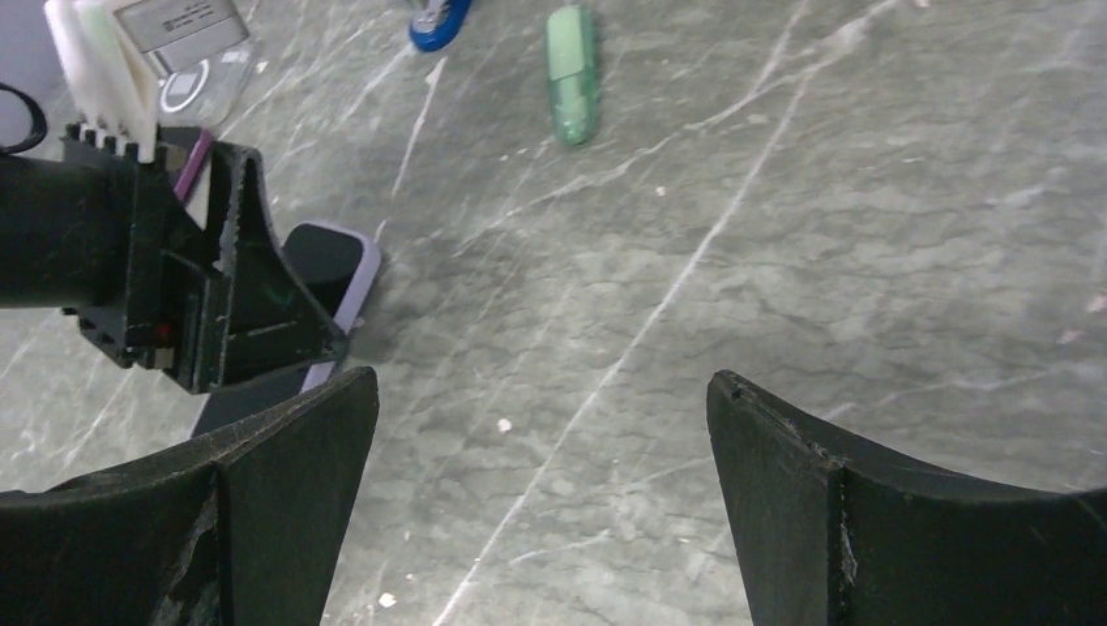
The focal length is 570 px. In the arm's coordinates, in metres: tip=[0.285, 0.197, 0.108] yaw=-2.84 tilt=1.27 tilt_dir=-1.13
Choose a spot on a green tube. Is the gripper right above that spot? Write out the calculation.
Green tube: at (571, 38)
Going straight down, the gripper lands at: (646, 436)
Offset right in the picture ≈ -0.026 m
Offset up in the picture ≈ 0.210 m
Picture right, in the arm's axes = (cos(yaw), sin(yaw)) = (cos(-2.84), sin(-2.84)) = (-0.955, -0.297)
Picture up, in the arm's axes = (-sin(yaw), cos(yaw)) = (0.297, -0.955)
Move = offset right × picture right + offset up × picture up = -0.026 × (-0.955, -0.297) + 0.210 × (0.297, -0.955) = (0.087, -0.193) m
Goal = tip + move = (0.285, 0.197) + (0.087, -0.193) = (0.372, 0.004) m
Length of the move = √(0.087² + (-0.193)²) = 0.212 m
Lined up (within 0.02 m)? 0.212 ≥ 0.02, so no
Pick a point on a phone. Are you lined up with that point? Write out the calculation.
Phone: at (332, 254)
Going straight down, the gripper lands at: (646, 436)
Offset right in the picture ≈ -0.172 m
Offset up in the picture ≈ 0.109 m
Picture right, in the arm's axes = (cos(yaw), sin(yaw)) = (cos(-2.84), sin(-2.84)) = (-0.955, -0.297)
Picture up, in the arm's axes = (-sin(yaw), cos(yaw)) = (0.297, -0.955)
Move = offset right × picture right + offset up × picture up = -0.172 × (-0.955, -0.297) + 0.109 × (0.297, -0.955) = (0.197, -0.053) m
Goal = tip + move = (0.285, 0.197) + (0.197, -0.053) = (0.482, 0.144) m
Length of the move = √(0.197² + (-0.053)²) = 0.204 m
Lined up (within 0.02 m)? 0.204 ≥ 0.02, so no
